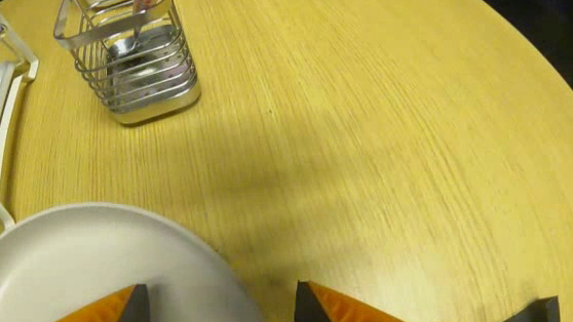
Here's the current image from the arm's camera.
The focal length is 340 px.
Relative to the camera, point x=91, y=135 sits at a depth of 22.3 cm.
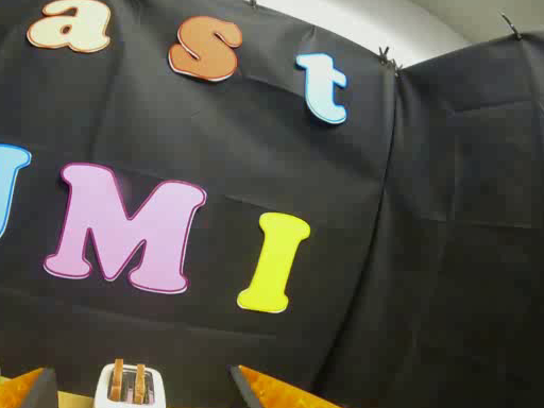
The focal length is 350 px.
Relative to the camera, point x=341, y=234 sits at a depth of 104.0 cm.
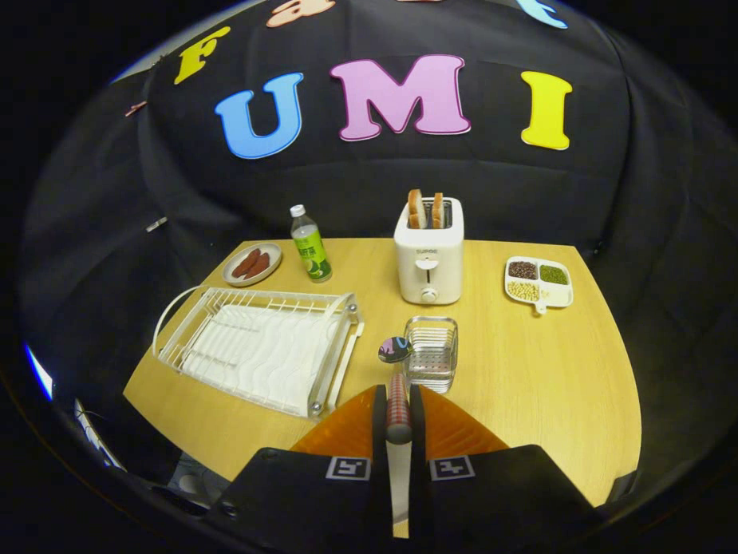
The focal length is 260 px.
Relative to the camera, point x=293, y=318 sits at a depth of 51.4 cm.
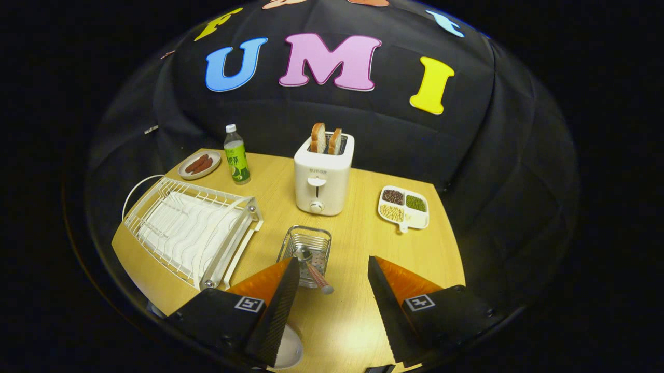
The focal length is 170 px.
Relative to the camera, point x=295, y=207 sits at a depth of 42.2 cm.
